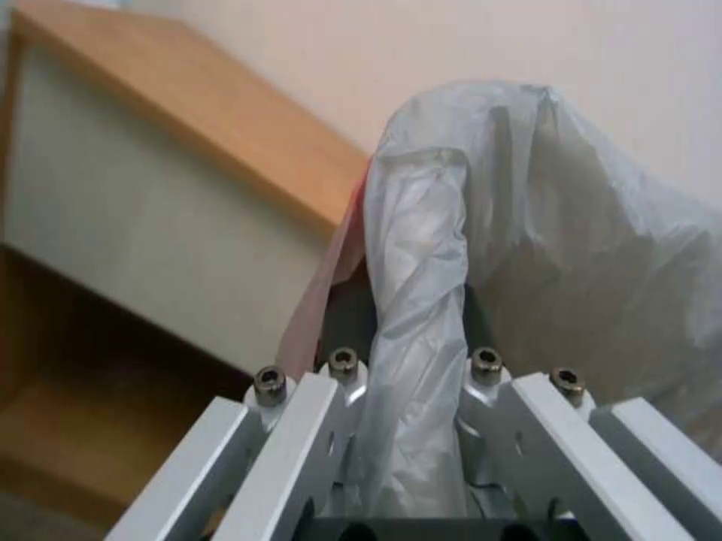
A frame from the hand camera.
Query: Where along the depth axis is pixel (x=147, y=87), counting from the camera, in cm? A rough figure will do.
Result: 30
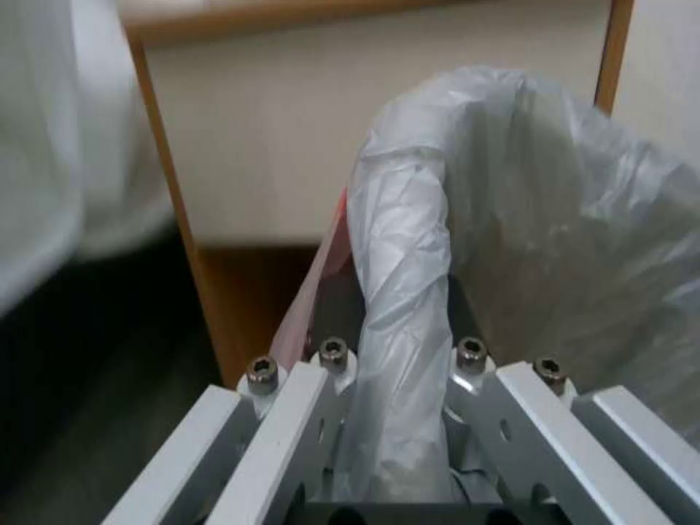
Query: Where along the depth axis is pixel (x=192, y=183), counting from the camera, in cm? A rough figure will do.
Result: 34
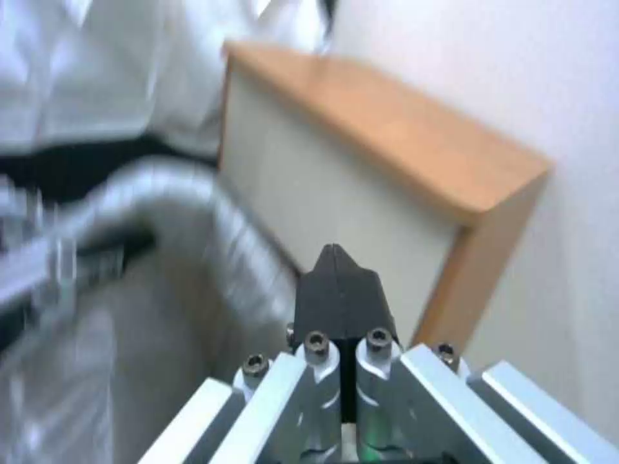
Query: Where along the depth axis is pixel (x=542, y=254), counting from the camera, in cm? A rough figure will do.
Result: 49
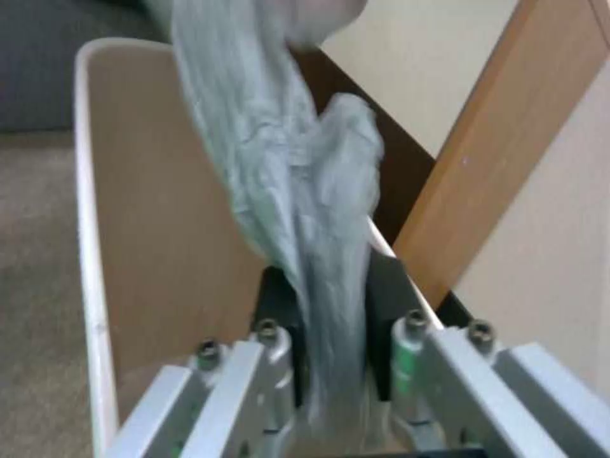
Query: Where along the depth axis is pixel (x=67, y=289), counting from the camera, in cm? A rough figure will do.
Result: 40
